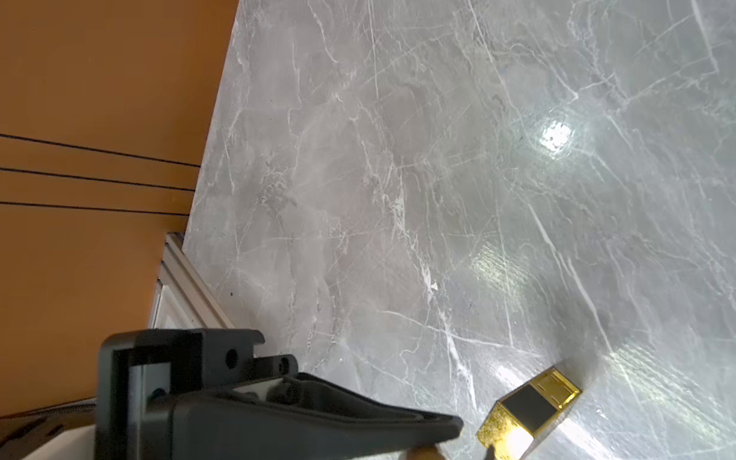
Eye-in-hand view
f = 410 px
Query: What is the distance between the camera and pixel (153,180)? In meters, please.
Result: 0.601 m
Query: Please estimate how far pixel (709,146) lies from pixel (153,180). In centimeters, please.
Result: 61.4 cm
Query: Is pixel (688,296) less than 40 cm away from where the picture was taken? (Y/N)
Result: Y
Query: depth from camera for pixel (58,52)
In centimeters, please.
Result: 48.9 cm
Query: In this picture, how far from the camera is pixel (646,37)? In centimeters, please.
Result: 20.3 cm
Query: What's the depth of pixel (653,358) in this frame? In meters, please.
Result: 0.191 m
